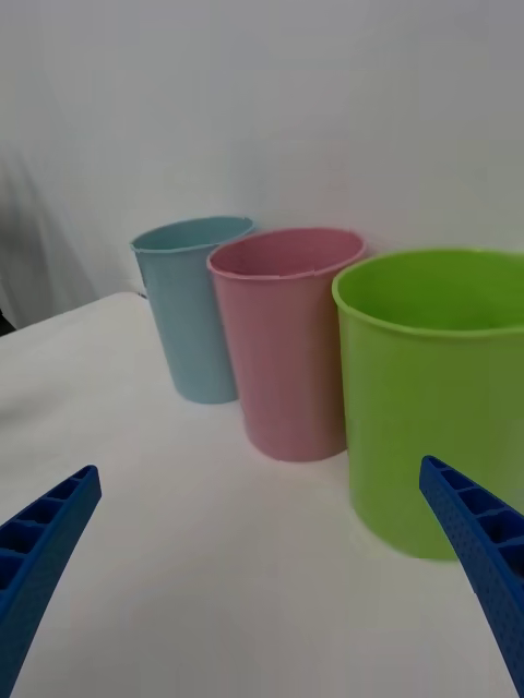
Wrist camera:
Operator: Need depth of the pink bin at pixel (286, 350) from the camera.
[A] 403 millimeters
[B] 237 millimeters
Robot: A
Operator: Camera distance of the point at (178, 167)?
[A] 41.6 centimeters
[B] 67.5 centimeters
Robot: B
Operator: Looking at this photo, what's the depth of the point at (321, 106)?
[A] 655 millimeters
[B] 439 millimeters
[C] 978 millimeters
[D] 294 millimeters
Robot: B
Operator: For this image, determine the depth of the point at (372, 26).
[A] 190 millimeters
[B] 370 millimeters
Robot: B
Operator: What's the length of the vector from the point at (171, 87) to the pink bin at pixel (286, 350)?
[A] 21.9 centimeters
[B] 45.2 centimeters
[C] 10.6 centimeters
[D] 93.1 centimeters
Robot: B
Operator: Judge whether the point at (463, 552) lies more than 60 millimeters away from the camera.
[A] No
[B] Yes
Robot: B
